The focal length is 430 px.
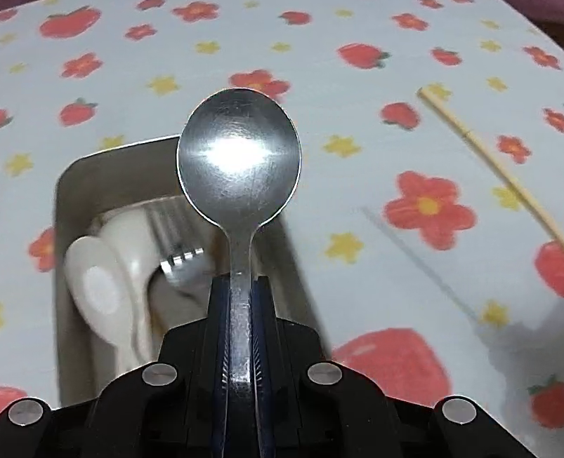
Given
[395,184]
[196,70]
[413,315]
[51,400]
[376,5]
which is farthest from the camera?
[376,5]

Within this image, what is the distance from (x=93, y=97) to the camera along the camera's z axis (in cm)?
35.5

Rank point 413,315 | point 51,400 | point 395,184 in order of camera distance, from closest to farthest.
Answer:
point 51,400 → point 413,315 → point 395,184

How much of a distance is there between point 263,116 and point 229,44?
1.034ft

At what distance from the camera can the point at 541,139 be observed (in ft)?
1.175

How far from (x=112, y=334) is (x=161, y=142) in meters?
0.117

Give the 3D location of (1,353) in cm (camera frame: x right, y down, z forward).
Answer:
(-16.9, 8.2, 21.7)

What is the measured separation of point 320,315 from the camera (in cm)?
25.2

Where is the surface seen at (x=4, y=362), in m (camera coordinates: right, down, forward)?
(-0.164, 0.087, 0.214)

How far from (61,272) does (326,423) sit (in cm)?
17.9

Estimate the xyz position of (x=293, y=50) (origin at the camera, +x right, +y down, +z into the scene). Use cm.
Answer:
(1.4, -17.9, 41.1)

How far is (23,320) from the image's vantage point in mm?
232

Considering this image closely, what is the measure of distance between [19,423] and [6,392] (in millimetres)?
191

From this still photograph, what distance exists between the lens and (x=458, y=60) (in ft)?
1.394

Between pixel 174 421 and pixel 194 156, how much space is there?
0.089 metres

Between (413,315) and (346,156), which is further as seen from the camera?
(346,156)

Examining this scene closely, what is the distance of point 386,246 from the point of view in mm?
282

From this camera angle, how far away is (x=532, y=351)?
0.241 m

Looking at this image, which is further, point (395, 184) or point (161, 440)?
point (395, 184)

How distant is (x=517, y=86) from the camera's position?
0.406m

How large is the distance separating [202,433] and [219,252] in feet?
0.590

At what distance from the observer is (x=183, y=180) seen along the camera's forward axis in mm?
140

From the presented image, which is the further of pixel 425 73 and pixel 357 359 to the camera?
pixel 425 73
